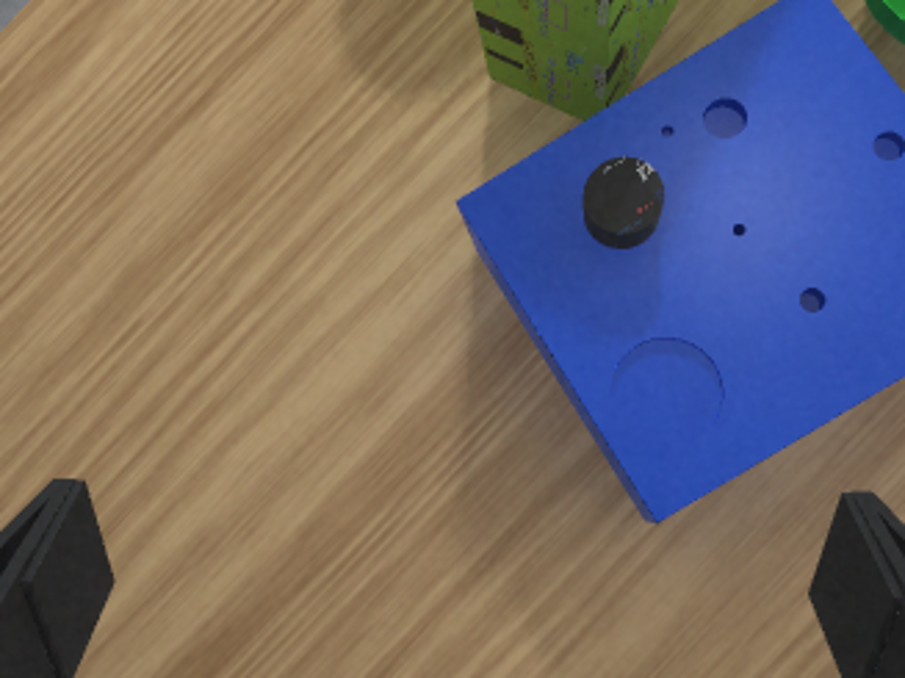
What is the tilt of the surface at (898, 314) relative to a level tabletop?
0°
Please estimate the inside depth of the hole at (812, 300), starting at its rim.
1 centimeter
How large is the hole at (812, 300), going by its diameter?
1 centimeter
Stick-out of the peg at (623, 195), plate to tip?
2 centimeters
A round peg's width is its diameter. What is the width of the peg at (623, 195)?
3 centimeters
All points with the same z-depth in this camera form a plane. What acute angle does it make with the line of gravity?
76°
